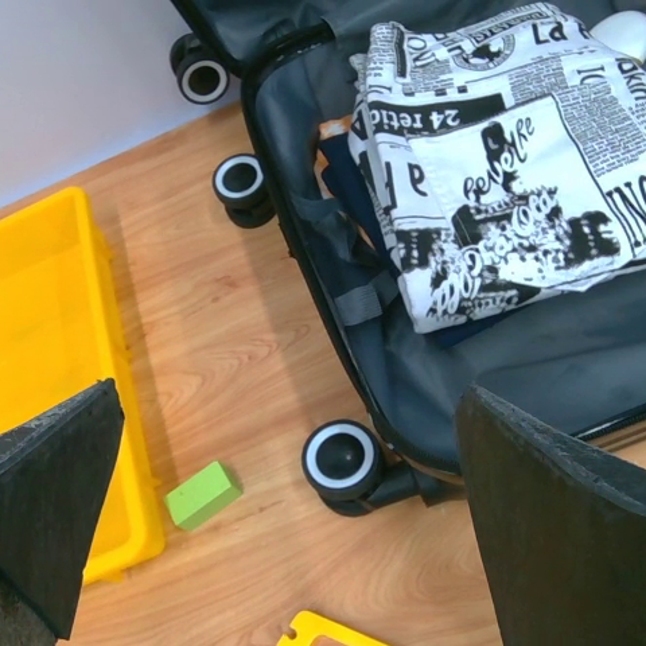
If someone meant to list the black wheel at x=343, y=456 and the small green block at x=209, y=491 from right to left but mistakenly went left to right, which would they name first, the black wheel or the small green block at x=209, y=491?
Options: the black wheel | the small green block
the small green block

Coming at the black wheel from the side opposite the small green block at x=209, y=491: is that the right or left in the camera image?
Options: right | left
right

